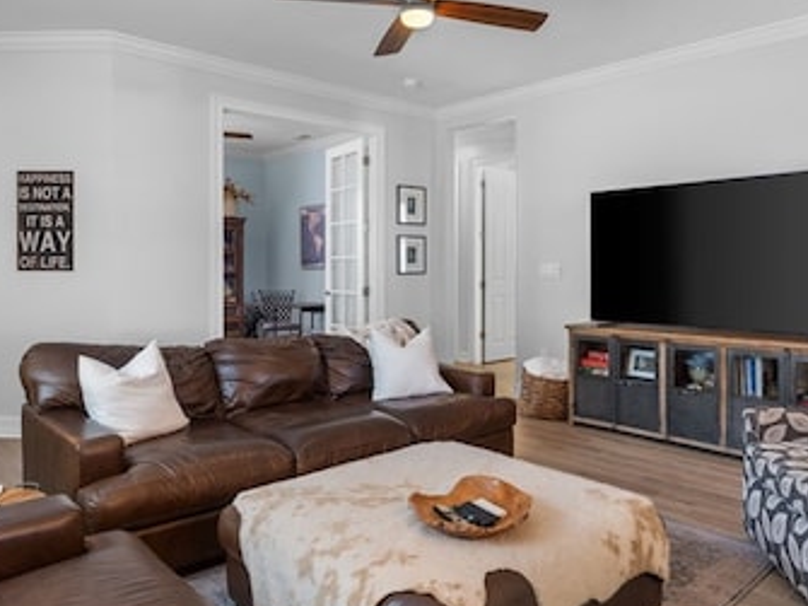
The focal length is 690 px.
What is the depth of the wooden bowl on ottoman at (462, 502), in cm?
210.7
